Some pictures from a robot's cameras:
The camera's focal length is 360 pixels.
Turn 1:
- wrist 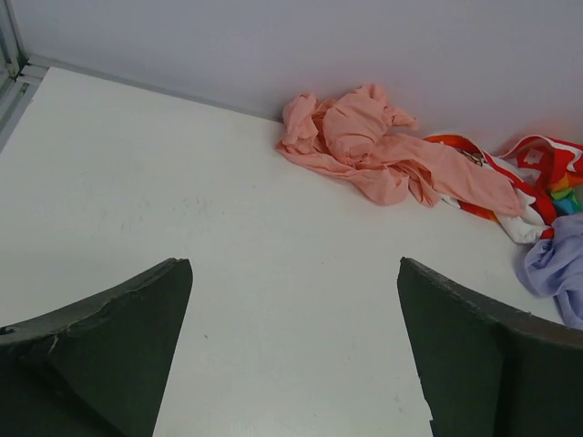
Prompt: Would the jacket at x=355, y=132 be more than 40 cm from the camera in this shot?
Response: Yes

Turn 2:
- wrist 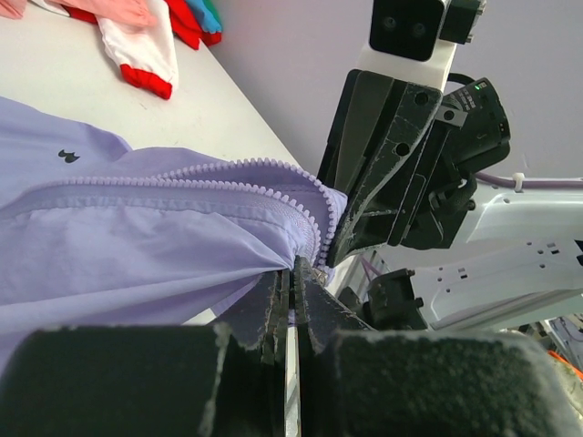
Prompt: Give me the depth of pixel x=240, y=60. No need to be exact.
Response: 78 cm

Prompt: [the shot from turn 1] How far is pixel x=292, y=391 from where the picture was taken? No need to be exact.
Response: 43 cm

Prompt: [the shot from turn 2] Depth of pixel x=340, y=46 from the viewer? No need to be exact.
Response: 70 cm

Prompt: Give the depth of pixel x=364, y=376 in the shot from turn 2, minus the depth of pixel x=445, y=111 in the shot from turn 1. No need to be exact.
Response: -72 cm

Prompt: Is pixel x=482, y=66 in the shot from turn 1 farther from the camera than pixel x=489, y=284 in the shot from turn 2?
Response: Yes

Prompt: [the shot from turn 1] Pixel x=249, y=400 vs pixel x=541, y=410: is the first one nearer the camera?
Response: No

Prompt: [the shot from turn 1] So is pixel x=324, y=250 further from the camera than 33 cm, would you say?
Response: Yes

